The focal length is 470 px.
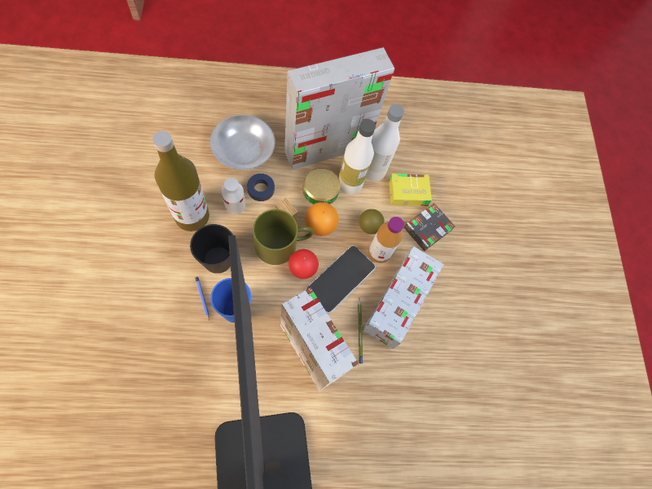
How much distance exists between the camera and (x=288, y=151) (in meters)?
1.089

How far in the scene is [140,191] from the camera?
3.484 ft

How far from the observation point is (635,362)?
1.034 metres

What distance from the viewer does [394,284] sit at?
0.970 metres

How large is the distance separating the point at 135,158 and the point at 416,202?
2.147 ft

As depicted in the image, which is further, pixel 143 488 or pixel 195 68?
pixel 195 68

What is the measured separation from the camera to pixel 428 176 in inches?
43.97

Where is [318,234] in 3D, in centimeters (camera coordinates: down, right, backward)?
(-2.2, -1.7, -103.1)

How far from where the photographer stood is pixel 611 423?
981 millimetres

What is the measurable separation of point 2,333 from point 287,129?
2.296 feet

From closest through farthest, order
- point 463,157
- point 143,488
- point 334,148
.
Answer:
point 143,488 → point 334,148 → point 463,157

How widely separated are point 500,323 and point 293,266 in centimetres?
46.8

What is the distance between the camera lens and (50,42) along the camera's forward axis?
2119 millimetres

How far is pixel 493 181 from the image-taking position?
1166 millimetres

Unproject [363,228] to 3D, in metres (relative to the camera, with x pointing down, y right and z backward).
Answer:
(-0.035, 0.084, -1.047)

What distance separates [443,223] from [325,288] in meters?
0.309

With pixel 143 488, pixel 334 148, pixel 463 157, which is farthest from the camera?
pixel 463 157

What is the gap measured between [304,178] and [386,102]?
1.075 ft

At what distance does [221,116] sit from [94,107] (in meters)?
0.298

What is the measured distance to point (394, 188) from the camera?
1.096m

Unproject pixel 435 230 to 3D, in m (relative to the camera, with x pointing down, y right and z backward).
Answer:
(-0.032, 0.247, -1.070)

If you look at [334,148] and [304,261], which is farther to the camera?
[334,148]
